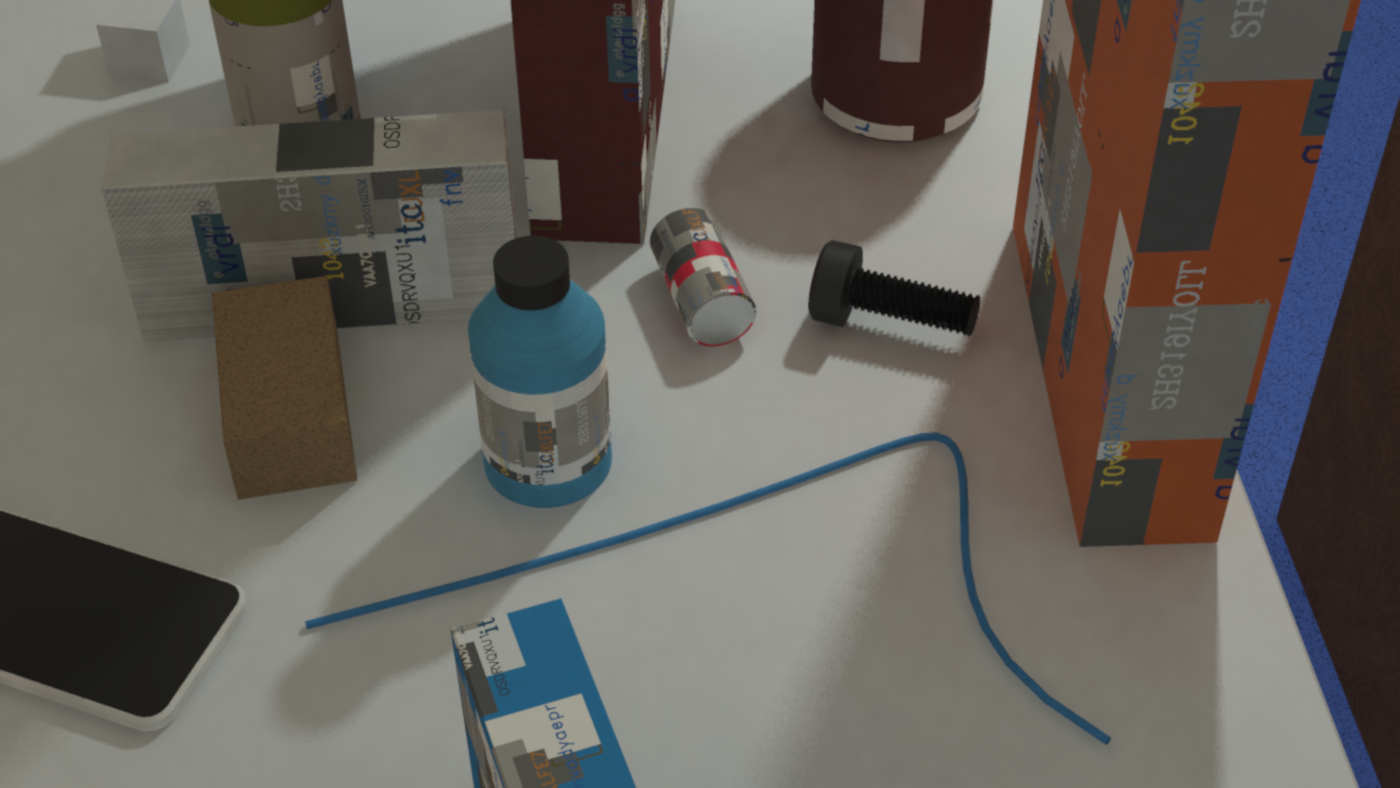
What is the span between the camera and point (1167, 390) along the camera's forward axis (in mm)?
816

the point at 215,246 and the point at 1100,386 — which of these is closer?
the point at 1100,386

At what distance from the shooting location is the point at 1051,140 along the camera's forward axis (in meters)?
0.917

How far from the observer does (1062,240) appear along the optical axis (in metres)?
0.899

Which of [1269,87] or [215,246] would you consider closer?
[1269,87]

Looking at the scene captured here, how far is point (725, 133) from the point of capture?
1075 mm

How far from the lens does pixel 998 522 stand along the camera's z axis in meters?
0.893

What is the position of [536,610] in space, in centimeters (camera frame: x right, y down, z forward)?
(-5.1, 6.7, 65.5)

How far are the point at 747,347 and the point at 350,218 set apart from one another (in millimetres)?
188

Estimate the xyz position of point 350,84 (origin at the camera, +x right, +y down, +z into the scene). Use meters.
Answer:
(-0.166, -0.147, 1.002)

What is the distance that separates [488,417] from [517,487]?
0.124 feet

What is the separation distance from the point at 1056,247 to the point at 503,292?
0.246 metres

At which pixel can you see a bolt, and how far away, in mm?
(882, 294), 956 mm

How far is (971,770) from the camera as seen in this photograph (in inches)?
31.77

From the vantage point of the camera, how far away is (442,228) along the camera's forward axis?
939mm

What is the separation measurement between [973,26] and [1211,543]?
0.956ft

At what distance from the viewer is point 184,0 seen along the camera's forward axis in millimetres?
1158

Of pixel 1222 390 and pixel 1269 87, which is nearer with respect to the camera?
pixel 1269 87
